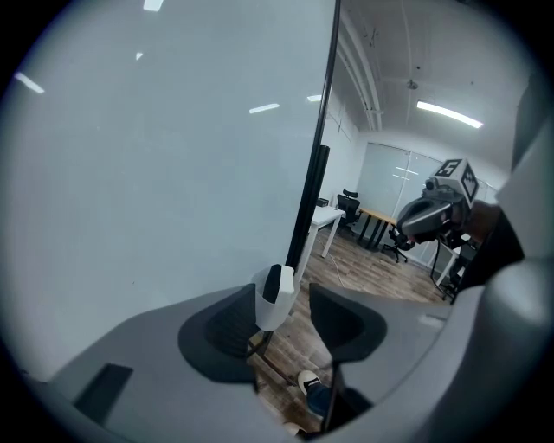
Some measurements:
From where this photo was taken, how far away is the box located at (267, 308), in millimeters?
Roughly 171mm from the viewpoint.
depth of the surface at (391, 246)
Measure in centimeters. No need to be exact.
About 249cm from the camera.
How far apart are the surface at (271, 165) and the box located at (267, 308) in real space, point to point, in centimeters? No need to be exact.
approx 20cm
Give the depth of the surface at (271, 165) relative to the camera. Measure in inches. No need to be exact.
Looks like 6in.
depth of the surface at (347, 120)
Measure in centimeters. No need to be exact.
The depth is 205cm.
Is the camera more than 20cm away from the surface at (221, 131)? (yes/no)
No.
